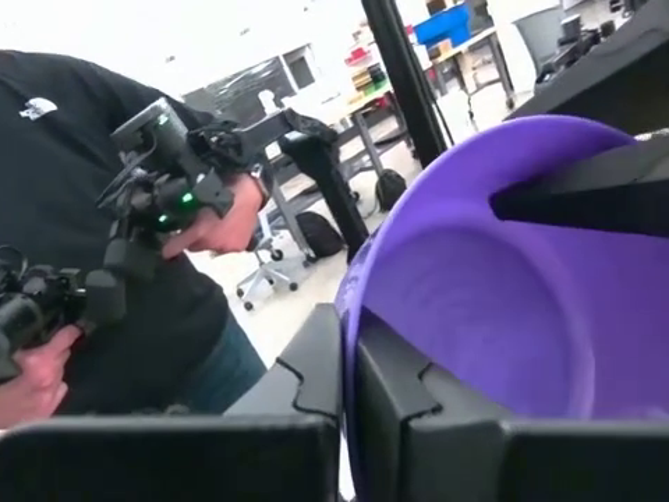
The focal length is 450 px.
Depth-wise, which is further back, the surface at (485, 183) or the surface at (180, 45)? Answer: The surface at (180, 45).
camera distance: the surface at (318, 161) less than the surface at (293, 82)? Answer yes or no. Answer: Yes.
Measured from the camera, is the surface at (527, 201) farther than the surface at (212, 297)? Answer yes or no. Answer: No.
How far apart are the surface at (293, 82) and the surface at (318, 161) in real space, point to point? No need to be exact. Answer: About 4613 mm.
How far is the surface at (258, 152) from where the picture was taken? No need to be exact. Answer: About 629 mm.
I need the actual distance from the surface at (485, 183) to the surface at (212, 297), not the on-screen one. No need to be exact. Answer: About 750 mm.
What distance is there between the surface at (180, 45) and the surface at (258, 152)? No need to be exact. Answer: About 4661 mm.
